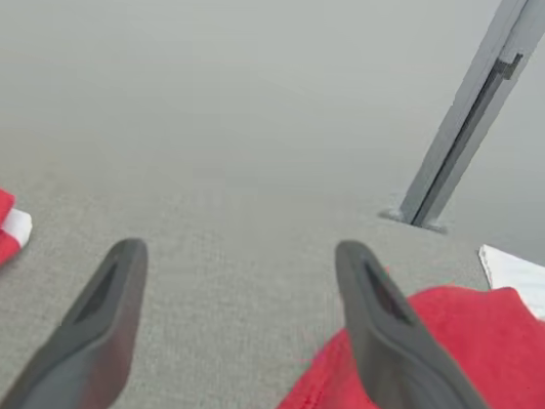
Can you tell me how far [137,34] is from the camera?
670 millimetres

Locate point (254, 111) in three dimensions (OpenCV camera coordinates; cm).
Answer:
(-2.6, -13.0, 71.4)

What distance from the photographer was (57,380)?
0.232 feet

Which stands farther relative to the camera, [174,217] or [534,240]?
[534,240]

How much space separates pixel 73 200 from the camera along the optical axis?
0.35m

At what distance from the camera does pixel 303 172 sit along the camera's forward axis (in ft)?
2.48

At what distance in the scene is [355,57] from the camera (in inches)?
26.61

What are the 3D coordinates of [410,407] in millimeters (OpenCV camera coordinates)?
(19, 29, 70)

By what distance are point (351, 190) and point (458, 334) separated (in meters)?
0.53

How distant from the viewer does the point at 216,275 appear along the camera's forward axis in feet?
1.03

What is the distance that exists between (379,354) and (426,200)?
743mm

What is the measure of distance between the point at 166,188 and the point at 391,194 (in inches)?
17.94

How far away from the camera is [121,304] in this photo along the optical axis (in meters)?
0.09

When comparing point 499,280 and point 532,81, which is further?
point 532,81

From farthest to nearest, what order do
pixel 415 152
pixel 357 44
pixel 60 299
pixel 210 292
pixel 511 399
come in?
pixel 415 152
pixel 357 44
pixel 210 292
pixel 60 299
pixel 511 399

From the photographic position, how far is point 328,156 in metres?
0.74

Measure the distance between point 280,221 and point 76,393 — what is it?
328 millimetres

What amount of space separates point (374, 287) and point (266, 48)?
24.58 inches

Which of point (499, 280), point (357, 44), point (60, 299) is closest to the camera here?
point (60, 299)

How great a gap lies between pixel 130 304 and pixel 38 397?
0.94 inches

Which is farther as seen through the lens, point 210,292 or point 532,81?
point 532,81

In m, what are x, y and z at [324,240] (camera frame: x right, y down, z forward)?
(0.040, 0.028, 0.390)

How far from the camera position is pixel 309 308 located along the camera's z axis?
0.31 meters
